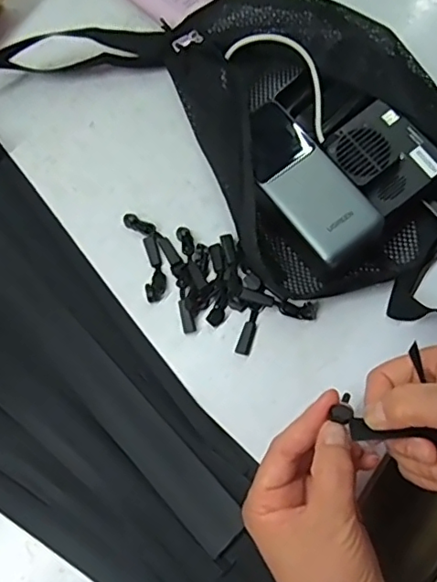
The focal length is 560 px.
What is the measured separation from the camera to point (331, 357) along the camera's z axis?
15.42 inches

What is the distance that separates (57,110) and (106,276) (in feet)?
0.523

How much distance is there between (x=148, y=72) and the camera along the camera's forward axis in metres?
0.478

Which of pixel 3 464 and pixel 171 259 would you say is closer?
pixel 3 464

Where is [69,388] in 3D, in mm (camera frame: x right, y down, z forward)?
(-97, 64, 388)

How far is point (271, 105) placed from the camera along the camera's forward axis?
0.405 meters

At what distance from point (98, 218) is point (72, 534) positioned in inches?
8.66

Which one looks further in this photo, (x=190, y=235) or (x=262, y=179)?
(x=190, y=235)

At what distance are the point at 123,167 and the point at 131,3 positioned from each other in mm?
170

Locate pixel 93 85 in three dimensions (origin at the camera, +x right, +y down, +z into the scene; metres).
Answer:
(-0.104, -0.175, 0.484)

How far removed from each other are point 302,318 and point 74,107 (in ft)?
0.861

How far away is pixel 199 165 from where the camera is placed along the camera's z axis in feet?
1.478

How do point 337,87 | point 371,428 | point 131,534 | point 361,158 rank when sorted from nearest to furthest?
point 371,428, point 131,534, point 361,158, point 337,87

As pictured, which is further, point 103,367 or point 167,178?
point 167,178

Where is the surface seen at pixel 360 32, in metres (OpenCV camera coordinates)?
(0.118, -0.215, 0.448)

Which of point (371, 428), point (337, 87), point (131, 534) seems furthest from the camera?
point (337, 87)

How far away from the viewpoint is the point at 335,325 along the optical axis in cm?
39.9

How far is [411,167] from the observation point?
39.5 centimetres

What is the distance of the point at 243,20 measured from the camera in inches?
17.96

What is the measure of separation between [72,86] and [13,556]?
358 millimetres

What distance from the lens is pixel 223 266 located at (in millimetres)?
415

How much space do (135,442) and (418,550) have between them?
241 mm

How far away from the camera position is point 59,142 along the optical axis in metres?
0.468
